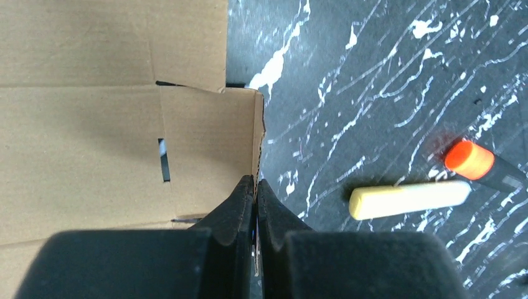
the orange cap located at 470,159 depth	21 cm
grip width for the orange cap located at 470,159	3 cm
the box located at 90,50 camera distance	12 cm
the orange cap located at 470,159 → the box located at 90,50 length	26 cm
